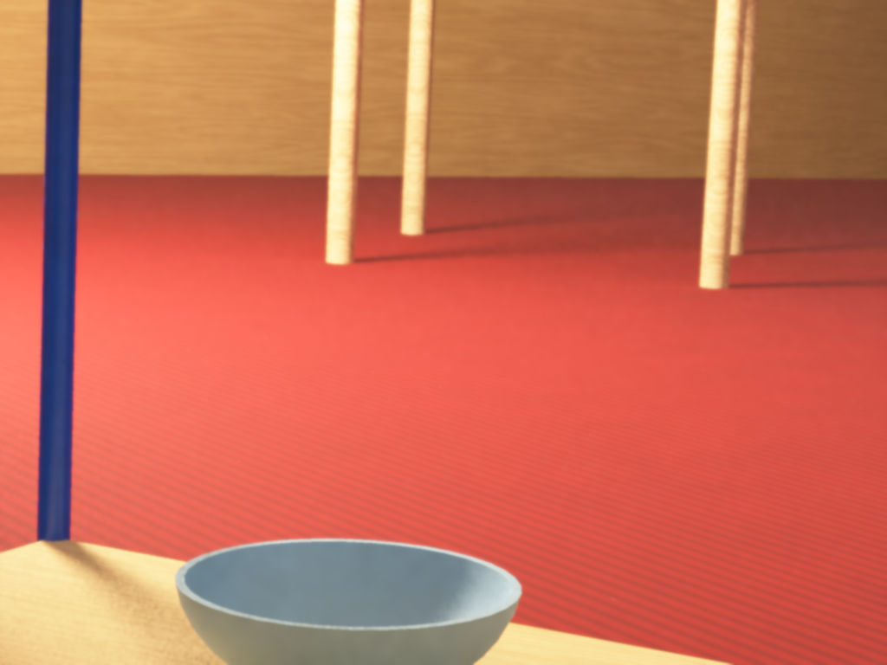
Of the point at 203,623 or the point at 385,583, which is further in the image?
the point at 385,583

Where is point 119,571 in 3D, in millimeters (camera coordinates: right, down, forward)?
(-123, 90, 767)

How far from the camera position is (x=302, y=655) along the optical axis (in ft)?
1.950

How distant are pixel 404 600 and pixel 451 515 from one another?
268mm

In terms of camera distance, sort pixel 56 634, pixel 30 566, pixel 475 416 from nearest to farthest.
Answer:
pixel 56 634 → pixel 30 566 → pixel 475 416

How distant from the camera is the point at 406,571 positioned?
2.263 feet

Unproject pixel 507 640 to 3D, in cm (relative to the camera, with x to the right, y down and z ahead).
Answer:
(2.2, 10.6, 70.0)

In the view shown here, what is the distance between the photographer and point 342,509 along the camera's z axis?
955 millimetres

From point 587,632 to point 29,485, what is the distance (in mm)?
330

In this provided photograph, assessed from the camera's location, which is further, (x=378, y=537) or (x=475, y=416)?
(x=475, y=416)

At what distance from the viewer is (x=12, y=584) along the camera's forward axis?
741 millimetres

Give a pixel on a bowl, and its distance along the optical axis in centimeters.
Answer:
(346, 599), 68.8 centimeters

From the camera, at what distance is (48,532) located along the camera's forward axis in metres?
0.807

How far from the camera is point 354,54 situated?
2.028m

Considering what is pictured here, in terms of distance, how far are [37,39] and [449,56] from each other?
2.554 feet

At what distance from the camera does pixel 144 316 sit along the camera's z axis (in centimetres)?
159.1

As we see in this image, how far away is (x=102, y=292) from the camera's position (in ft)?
5.679

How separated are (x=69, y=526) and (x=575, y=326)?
887mm
